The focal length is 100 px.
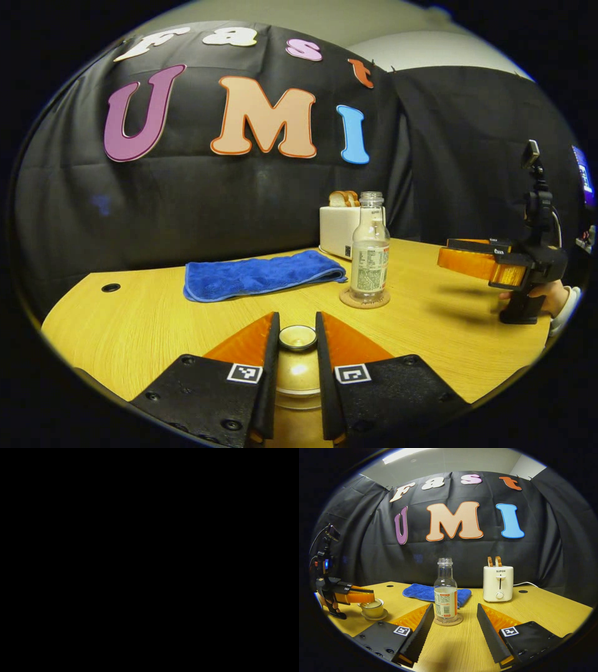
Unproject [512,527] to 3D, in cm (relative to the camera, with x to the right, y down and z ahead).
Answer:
(41.6, -25.0, 52.3)

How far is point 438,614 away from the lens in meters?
0.235

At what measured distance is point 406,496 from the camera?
781 millimetres

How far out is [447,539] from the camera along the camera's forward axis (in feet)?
2.107

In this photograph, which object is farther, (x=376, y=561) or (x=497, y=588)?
(x=376, y=561)

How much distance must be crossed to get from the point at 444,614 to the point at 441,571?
13.0cm

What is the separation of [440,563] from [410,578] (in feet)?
1.922

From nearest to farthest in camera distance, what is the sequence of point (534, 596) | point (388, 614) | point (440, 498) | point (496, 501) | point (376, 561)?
point (388, 614) → point (534, 596) → point (496, 501) → point (440, 498) → point (376, 561)

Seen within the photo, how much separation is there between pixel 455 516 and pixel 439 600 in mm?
600

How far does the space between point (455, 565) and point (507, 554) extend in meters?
0.344

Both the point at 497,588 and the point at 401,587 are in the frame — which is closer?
the point at 497,588

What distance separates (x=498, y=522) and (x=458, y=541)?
31.4 centimetres

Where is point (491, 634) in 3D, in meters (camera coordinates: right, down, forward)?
(0.039, 0.081, 0.063)

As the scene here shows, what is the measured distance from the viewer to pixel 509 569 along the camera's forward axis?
1.092 ft

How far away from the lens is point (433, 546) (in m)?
0.673

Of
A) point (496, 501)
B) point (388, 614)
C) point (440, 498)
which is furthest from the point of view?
point (440, 498)

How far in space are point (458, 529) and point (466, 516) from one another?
0.384 ft

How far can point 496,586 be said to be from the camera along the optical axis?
1.135ft

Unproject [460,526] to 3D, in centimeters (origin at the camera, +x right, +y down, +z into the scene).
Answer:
(7.7, -24.7, 61.5)

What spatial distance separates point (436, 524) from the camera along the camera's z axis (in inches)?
25.90

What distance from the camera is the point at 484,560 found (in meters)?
0.585

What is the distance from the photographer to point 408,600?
0.402 metres

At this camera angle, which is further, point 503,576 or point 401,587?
point 401,587
